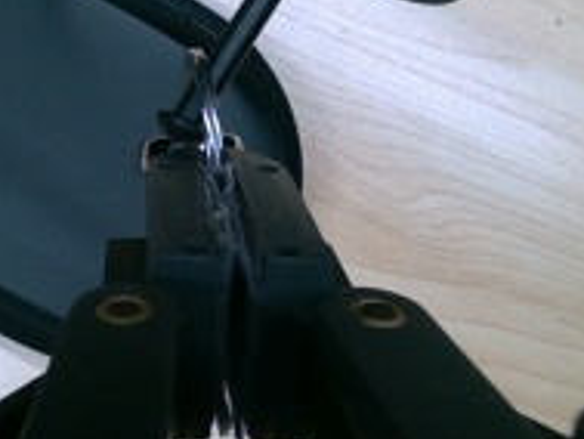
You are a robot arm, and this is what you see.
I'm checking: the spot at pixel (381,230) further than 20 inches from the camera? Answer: No
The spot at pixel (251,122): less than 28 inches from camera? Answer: Yes
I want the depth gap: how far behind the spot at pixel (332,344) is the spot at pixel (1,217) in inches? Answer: 8.1
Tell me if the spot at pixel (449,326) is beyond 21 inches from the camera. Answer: No
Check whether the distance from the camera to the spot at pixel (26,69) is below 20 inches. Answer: Yes
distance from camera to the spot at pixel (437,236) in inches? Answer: 12.2
